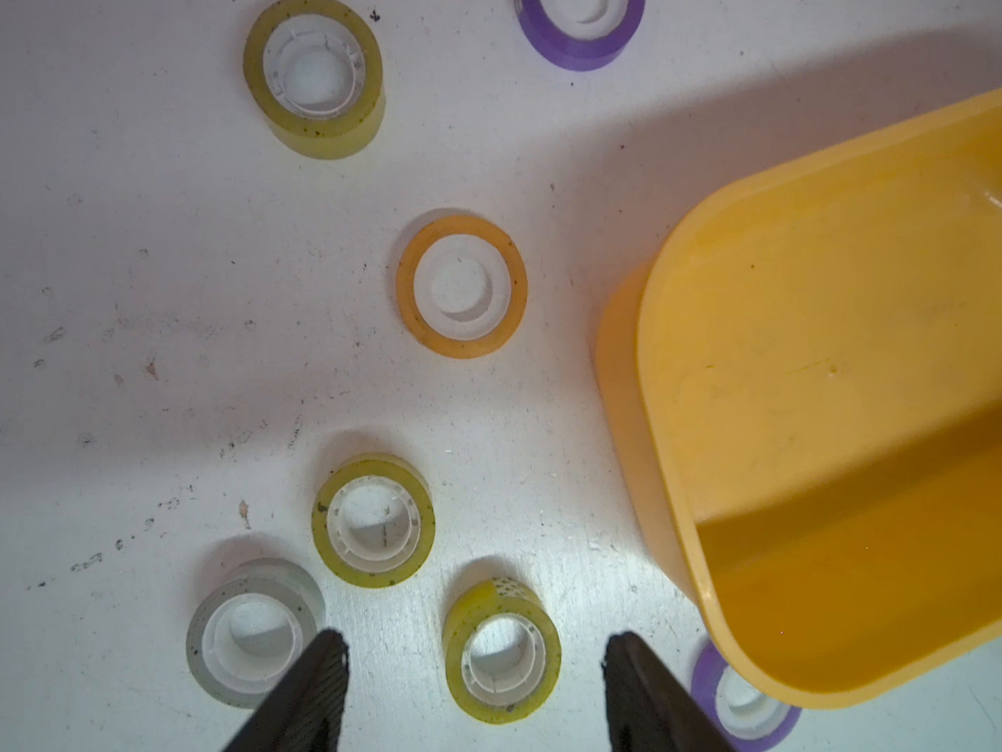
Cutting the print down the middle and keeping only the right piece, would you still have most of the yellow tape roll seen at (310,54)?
No.
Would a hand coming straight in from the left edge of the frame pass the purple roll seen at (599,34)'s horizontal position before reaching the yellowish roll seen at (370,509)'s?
No.
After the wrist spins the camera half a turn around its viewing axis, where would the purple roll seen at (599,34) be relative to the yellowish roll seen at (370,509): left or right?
Left.
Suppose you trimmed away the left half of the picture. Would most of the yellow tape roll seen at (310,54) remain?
No.
